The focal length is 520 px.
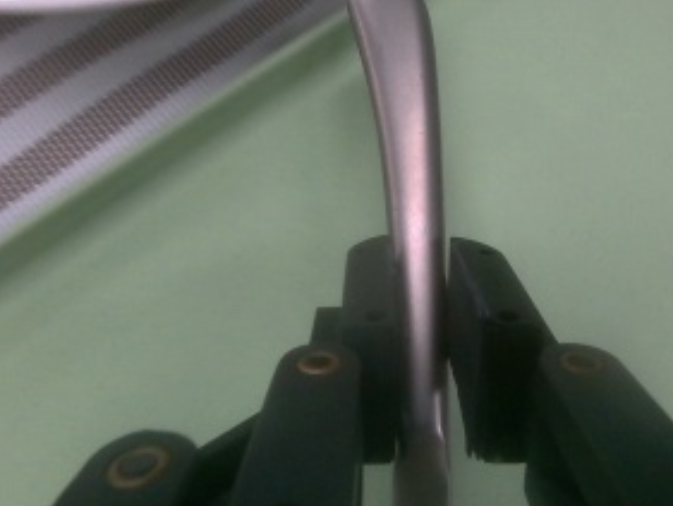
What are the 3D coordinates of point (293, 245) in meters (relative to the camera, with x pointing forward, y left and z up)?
(0.139, 0.011, 0.002)

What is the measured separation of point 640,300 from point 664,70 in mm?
77

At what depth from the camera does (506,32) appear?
158 millimetres

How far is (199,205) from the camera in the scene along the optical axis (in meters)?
0.140

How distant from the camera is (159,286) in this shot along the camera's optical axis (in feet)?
0.442

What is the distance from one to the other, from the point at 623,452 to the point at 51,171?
0.149 meters

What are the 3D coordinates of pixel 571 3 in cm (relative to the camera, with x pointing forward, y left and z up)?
(16.2, -7.6, 8.0)

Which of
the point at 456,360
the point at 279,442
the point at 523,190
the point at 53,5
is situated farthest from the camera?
the point at 523,190

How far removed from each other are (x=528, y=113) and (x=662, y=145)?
0.043 meters

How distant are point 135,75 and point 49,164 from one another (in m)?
0.035

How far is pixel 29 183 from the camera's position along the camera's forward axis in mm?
145

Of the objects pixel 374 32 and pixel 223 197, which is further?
pixel 223 197

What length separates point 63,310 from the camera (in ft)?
0.435

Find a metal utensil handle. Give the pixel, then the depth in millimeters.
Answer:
[398, 142], 99 millimeters

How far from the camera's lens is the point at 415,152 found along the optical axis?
98 millimetres

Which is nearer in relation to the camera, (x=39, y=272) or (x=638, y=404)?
(x=638, y=404)

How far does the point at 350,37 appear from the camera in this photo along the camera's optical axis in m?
0.150

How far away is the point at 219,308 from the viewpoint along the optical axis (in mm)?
134
